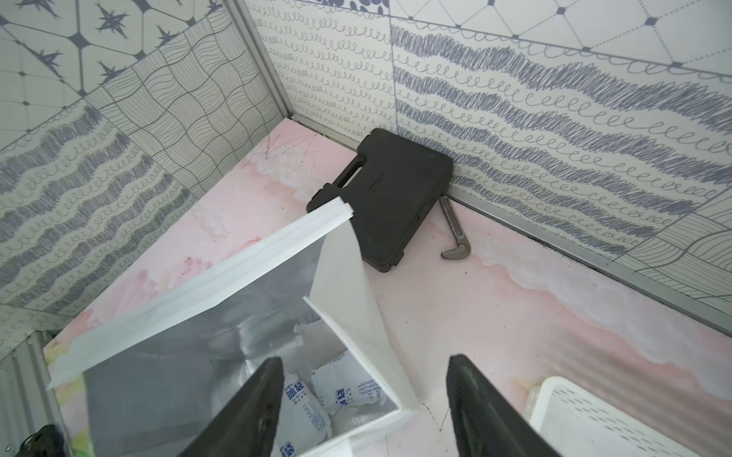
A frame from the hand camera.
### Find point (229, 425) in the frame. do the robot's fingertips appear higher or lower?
In the frame, the robot's fingertips appear higher than point (229, 425).

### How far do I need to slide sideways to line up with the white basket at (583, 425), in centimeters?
Roughly 26.9 centimeters right.

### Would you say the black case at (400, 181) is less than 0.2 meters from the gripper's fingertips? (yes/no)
No

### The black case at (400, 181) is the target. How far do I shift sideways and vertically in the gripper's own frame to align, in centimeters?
Move the gripper 6.5 centimeters right and 5.7 centimeters down.

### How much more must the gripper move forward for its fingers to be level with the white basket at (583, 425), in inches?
4.6 inches more.

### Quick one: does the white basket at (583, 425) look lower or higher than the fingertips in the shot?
The white basket at (583, 425) is lower in the shot.

